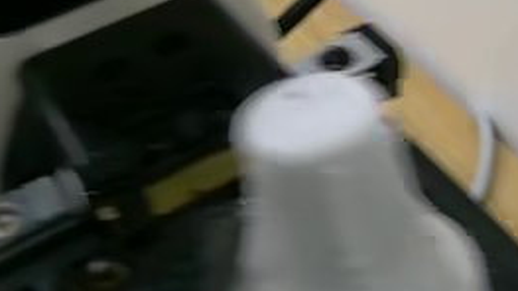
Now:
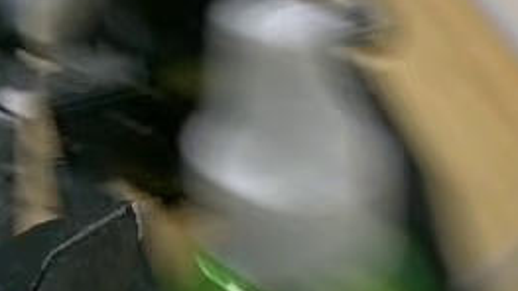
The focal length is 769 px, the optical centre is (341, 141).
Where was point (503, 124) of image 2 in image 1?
hidden
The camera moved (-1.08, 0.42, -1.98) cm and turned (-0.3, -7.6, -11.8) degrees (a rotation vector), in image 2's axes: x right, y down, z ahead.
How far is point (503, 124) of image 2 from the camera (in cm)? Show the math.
Same point in image 1: hidden, so can't triangulate
Depth ≈ 42.3 cm
